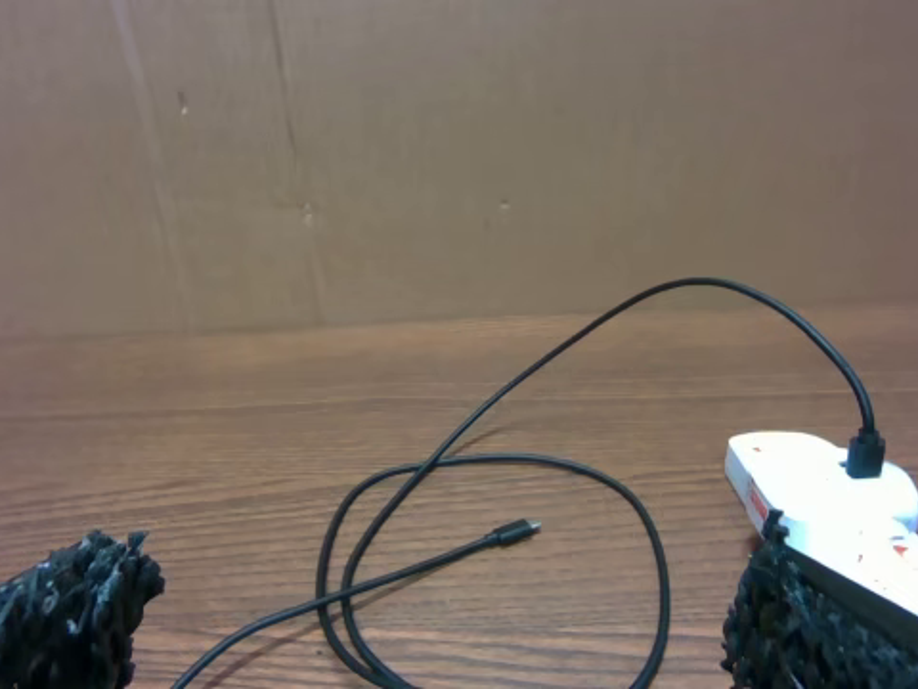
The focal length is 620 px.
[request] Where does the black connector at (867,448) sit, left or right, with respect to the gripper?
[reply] Right.
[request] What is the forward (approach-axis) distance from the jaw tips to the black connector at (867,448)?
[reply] 0.166m.
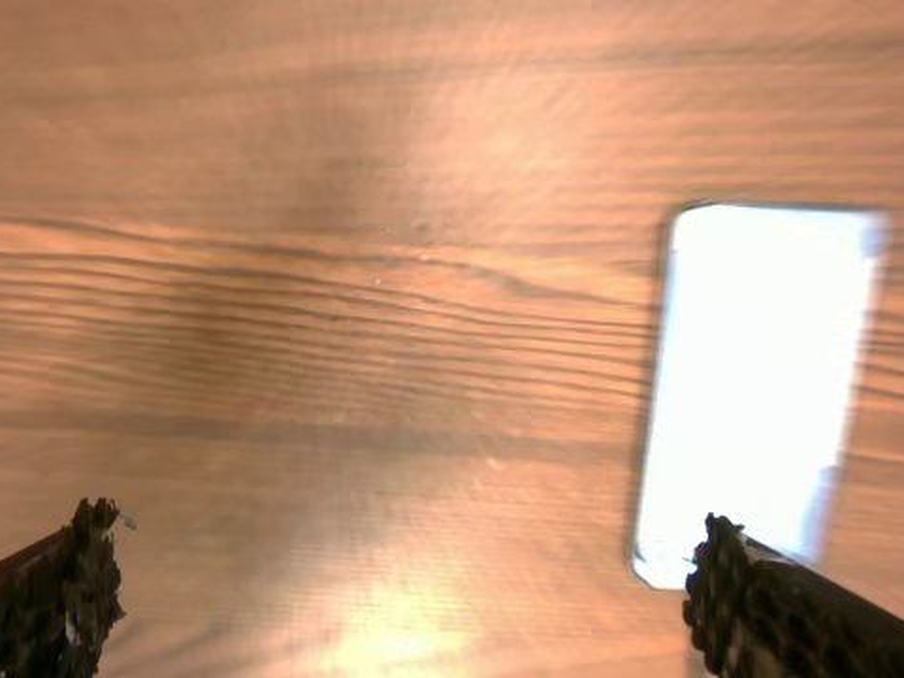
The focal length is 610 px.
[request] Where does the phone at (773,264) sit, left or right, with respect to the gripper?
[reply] Right.
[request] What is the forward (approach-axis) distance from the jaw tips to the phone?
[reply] 0.158m.
